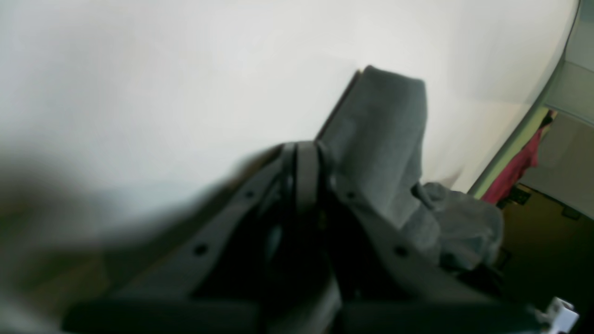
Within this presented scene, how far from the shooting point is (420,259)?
0.207ft

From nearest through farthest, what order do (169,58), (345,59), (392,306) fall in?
(392,306) → (169,58) → (345,59)

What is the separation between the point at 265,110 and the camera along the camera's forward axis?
94mm

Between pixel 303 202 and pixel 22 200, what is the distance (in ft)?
0.261

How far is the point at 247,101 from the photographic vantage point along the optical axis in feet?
0.287

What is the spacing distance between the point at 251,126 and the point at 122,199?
48mm

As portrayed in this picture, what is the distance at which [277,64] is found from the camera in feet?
0.285

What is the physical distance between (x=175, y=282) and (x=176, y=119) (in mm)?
46

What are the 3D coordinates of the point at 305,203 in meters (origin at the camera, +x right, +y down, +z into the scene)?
(0.001, 0.013, 0.095)

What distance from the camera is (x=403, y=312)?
0.042 metres

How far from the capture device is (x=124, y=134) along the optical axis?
0.231ft

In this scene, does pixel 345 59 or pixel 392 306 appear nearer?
pixel 392 306

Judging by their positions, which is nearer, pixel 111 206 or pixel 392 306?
pixel 392 306

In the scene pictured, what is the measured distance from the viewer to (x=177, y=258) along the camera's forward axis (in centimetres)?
6.2

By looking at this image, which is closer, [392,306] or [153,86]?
[392,306]

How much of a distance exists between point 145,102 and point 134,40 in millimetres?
16

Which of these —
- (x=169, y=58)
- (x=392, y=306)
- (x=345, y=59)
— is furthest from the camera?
(x=345, y=59)

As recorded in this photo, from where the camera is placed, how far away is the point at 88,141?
0.066m

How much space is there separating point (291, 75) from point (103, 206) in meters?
0.075

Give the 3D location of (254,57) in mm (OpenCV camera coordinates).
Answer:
(-15, -36, 80)

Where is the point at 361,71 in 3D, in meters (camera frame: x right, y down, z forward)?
(0.027, -0.045, 0.114)

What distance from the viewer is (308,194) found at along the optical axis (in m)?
0.096
